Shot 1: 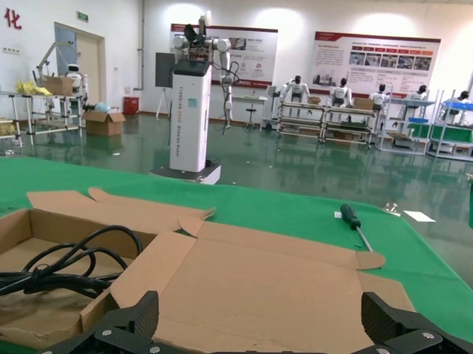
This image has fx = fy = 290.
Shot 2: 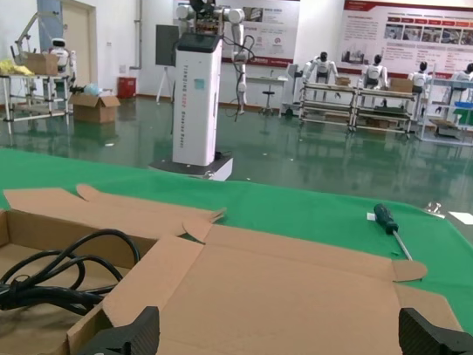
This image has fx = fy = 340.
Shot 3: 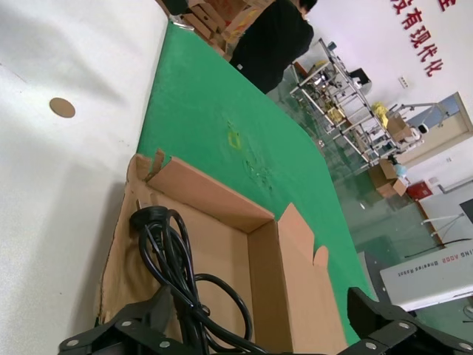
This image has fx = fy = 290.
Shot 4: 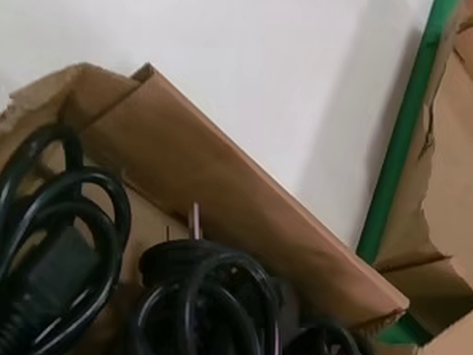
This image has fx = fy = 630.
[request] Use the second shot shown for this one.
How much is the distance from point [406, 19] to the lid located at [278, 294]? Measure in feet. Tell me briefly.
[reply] ~22.0 ft
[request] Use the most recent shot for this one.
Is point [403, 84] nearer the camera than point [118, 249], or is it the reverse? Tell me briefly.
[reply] Point [118, 249], I think.
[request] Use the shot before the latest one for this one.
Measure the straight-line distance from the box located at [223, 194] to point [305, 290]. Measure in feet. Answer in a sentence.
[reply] I'd say 0.7 ft.
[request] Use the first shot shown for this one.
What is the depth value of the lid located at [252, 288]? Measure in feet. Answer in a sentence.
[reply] The camera is 1.2 ft from the lid located at [252, 288].
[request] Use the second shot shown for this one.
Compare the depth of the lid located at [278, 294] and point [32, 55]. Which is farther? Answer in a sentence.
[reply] Point [32, 55] lies farther out.
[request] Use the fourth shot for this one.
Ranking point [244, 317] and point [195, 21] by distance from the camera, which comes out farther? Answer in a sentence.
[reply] I'd go with point [195, 21].
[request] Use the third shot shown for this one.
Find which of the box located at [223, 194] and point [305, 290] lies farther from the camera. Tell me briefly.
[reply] Point [305, 290], by depth.
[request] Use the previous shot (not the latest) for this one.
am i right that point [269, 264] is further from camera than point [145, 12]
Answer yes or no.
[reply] no
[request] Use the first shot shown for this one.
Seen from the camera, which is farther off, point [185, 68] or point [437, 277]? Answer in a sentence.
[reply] Point [185, 68] is more distant.
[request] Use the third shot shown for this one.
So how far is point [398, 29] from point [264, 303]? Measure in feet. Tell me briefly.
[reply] Roughly 17.8 ft in a straight line.
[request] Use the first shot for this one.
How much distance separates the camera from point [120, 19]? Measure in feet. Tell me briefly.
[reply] Somewhere near 20.6 ft.
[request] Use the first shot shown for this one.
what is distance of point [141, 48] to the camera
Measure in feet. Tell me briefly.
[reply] About 22.4 ft from the camera.
